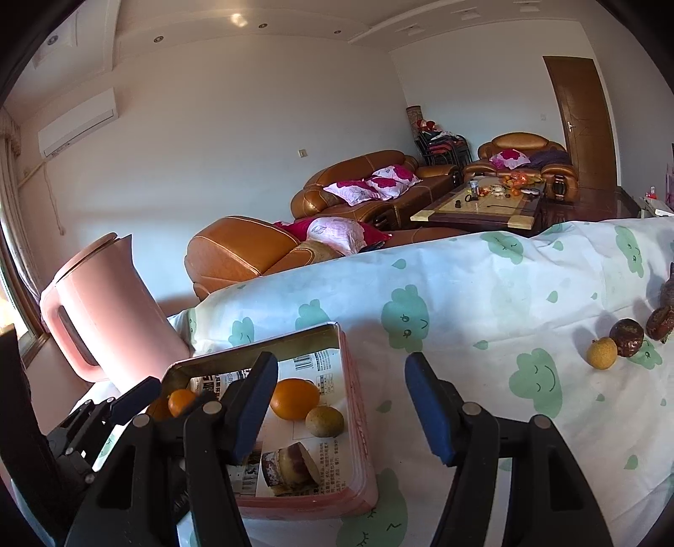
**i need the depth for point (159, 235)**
1.74 meters

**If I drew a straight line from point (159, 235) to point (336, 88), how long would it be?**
2.75 meters

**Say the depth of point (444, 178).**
2.73 meters

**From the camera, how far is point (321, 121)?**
2.58 meters

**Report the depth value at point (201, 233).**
1.22 meters

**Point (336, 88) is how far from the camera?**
2.61 meters

